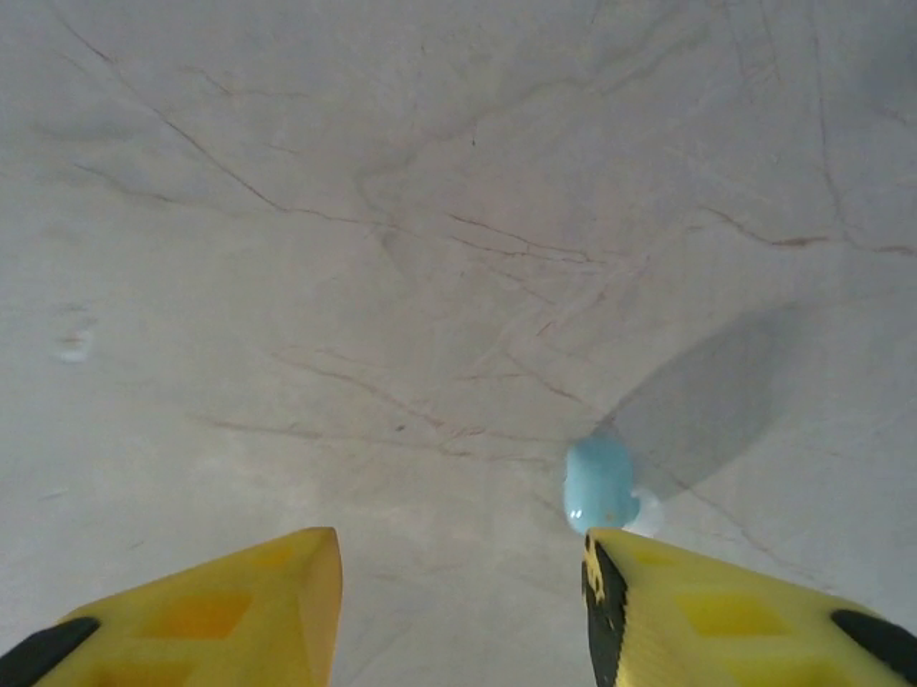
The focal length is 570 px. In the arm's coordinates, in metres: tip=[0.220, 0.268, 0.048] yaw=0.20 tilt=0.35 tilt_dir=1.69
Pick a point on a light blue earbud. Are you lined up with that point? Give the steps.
Light blue earbud: at (599, 484)
Going straight down, the gripper lands at: (454, 481)
Error right in the picture ~ 0.032 m
Error up in the picture ~ 0.002 m
Picture right, in the arm's axes = (cos(yaw), sin(yaw)) = (cos(0.20), sin(0.20)) = (0.980, 0.199)
Picture up, in the arm's axes = (-sin(yaw), cos(yaw)) = (-0.199, 0.980)
Move = error right * picture right + error up * picture up = 0.032 * (0.980, 0.199) + 0.002 * (-0.199, 0.980) = (0.031, 0.008) m
Goal = tip + move = (0.220, 0.268) + (0.031, 0.008) = (0.251, 0.276) m
Length of the move = sqrt(0.031**2 + 0.008**2) = 0.032 m
Lined up (within 0.02 m)? 0.032 >= 0.02, so no
